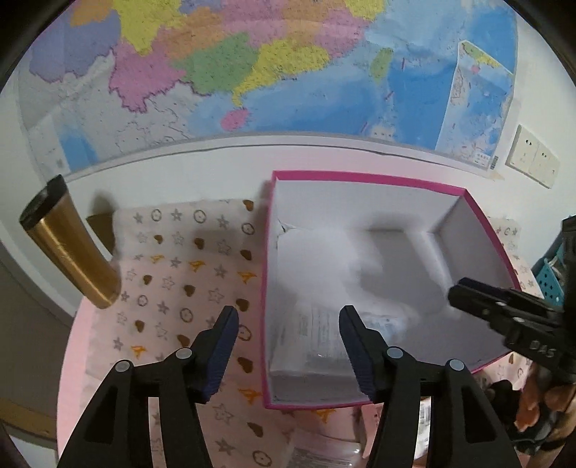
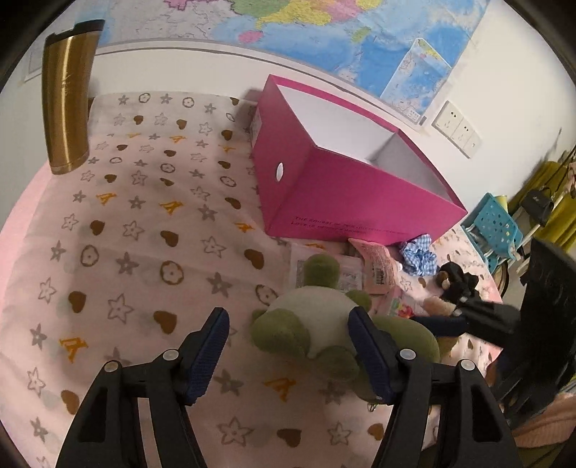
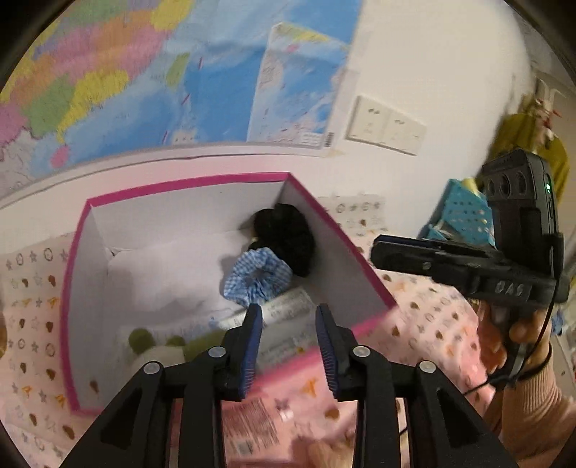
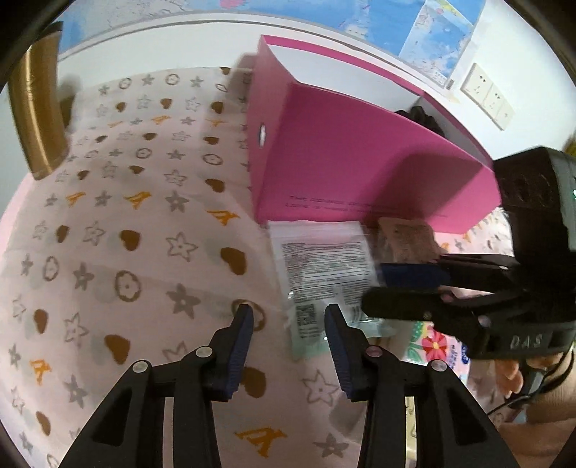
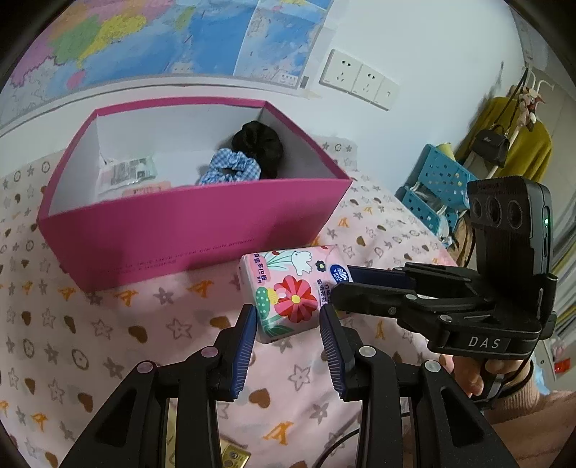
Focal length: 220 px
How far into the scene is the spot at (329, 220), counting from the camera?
Around 0.34 m.
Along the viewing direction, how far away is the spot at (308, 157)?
Around 0.27 m.
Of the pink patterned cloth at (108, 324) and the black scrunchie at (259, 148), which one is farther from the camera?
The black scrunchie.
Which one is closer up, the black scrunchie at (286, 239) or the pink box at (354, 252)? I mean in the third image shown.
The pink box.
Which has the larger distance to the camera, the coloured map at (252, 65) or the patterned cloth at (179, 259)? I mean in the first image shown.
The patterned cloth.
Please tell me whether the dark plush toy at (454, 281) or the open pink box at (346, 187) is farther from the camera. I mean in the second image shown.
The dark plush toy.
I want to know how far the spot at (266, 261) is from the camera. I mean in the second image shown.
Around 0.20 m.
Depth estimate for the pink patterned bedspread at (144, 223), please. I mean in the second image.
Around 0.17 m.
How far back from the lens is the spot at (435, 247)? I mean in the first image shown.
Around 0.31 m.
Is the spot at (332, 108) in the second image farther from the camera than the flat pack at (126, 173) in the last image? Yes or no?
Yes.
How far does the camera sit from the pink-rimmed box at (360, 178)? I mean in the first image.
Around 0.26 m.
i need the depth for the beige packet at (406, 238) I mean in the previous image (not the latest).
Around 0.17 m.
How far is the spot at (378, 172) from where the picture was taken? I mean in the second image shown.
Around 0.17 m.
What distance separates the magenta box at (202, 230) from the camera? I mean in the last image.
Around 0.18 m.
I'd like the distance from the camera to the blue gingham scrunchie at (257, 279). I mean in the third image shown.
Around 0.27 m.
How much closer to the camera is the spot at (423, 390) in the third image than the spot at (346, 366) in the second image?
0.06 m.
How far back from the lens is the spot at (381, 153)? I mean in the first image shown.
Around 0.26 m.
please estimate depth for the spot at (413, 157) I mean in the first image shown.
Around 0.26 m.
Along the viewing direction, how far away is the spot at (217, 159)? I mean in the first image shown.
Around 0.27 m.
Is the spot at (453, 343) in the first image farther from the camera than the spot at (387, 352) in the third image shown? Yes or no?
No.
